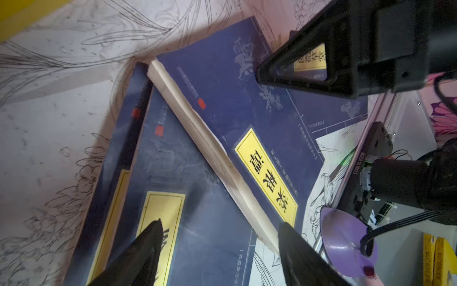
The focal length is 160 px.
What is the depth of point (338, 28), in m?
0.109
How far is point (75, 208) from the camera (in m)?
0.118
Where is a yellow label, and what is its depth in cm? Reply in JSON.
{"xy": [265, 173], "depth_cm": 15.2}
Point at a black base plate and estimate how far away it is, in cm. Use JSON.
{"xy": [378, 141], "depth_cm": 29.1}
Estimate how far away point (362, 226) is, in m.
0.230
